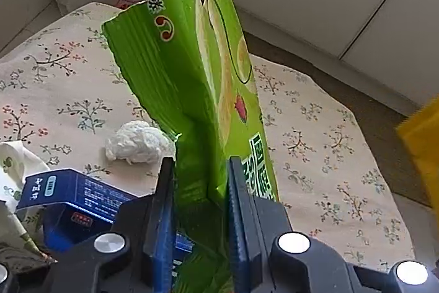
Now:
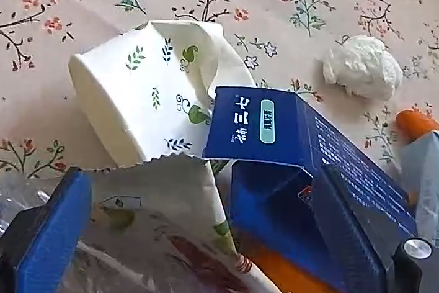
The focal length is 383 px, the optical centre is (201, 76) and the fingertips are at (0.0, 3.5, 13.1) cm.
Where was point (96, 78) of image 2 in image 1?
out of view
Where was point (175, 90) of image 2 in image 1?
[2, 184]
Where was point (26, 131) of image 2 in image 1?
out of view
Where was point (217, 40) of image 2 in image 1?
[21, 150]
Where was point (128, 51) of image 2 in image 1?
out of view
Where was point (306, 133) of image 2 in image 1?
[74, 187]
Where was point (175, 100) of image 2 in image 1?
[3, 189]
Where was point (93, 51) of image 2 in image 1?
out of view
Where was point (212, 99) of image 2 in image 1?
[24, 184]
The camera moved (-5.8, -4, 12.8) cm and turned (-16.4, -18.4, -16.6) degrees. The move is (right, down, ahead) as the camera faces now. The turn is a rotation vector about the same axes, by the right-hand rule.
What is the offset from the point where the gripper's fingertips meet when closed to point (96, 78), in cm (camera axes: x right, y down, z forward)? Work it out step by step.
Match in image 1: out of view, so can't triangulate
Depth ≈ 15.6 cm
Right of the camera = (x − centre x) × depth ÷ focal length = (96 − 201) × 15.6 ÷ 383 = -4.3 cm
Down from the camera = (y − centre y) × depth ÷ focal length = (78 − 76) × 15.6 ÷ 383 = 0.1 cm
From the fingertips = (right, down, depth) − fingertips = (-4.3, 0.1, 15.6) − (0.0, 3.5, 13.1) = (-4.3, -3.4, 2.5) cm
Between the fingers? no
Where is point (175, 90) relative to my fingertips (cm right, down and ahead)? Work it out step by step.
Match in image 1: (2, 184)
Lens distortion: too large to triangulate
Depth ≈ 17.9 cm
Right of the camera = (x − centre x) × depth ÷ focal length = (175 − 201) × 17.9 ÷ 383 = -1.2 cm
Down from the camera = (y − centre y) × depth ÷ focal length = (90 − 76) × 17.9 ÷ 383 = 0.7 cm
From the fingertips = (right, down, depth) − fingertips = (-1.2, 0.7, 17.9) − (0.0, 3.5, 13.1) = (-1.2, -2.8, 4.8) cm
Between the fingers? no
